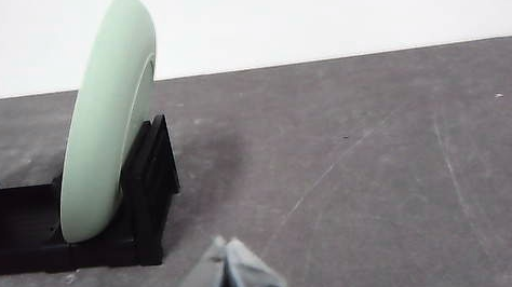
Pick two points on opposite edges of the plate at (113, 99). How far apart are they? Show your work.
Physical span ≈ 17.9 cm
Opposite edges: (70, 242), (144, 6)
Apparent span = √((144 - 70)² + (242 - 6)²) = 247 px
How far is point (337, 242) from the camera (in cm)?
36.9
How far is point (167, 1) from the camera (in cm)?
73.7
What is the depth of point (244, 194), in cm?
44.7
